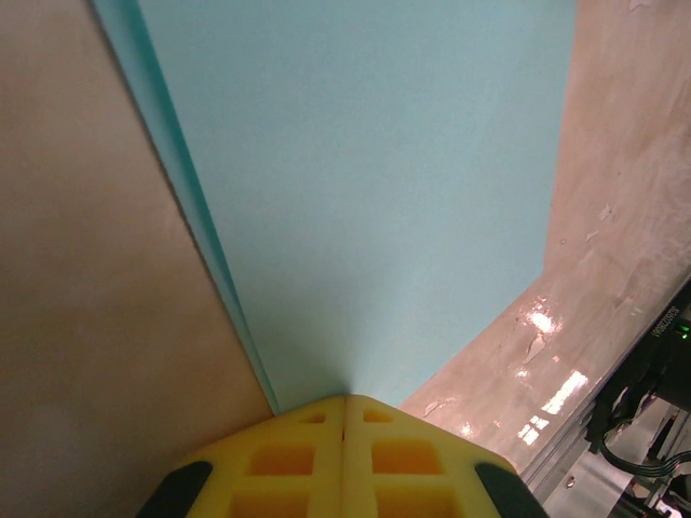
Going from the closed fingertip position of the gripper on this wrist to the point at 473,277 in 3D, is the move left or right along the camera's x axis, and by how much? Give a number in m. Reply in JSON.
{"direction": "right", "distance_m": 0.035}

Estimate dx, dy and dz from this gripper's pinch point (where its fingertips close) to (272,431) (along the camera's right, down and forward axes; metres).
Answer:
(-0.012, -0.005, -0.020)

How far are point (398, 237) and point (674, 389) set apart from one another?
0.35 meters

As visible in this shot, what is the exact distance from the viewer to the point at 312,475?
0.06 m

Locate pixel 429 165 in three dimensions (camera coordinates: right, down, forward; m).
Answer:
(0.018, -0.019, 0.083)

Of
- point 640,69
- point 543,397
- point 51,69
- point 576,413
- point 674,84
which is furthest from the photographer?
point 576,413

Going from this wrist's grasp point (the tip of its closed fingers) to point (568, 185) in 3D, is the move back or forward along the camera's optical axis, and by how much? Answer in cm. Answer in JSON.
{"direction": "forward", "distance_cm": 3.4}

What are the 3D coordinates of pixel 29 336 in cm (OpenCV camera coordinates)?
(-3.6, 0.9, 4.9)

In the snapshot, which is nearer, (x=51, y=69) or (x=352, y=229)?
(x=51, y=69)

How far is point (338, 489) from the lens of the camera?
0.188 feet

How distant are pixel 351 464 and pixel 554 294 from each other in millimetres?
121

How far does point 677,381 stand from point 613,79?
0.962 feet

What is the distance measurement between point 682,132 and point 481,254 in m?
0.15

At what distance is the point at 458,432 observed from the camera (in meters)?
0.14

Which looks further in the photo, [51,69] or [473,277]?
[473,277]

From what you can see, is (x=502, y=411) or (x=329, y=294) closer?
(x=329, y=294)

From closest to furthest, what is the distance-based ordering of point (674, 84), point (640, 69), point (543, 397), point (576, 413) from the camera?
point (640, 69) → point (674, 84) → point (543, 397) → point (576, 413)

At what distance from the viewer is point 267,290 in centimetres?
6.9

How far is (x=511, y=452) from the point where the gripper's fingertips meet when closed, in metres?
0.14

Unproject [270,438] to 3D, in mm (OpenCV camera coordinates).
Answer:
(-11, 30, 71)

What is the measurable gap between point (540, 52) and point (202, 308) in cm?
8.9

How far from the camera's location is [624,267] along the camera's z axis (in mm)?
205

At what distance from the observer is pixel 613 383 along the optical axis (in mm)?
291

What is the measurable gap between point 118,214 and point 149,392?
0.03 m

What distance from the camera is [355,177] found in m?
0.07

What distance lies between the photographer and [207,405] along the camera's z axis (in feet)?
0.23

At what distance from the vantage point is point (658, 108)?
153 millimetres
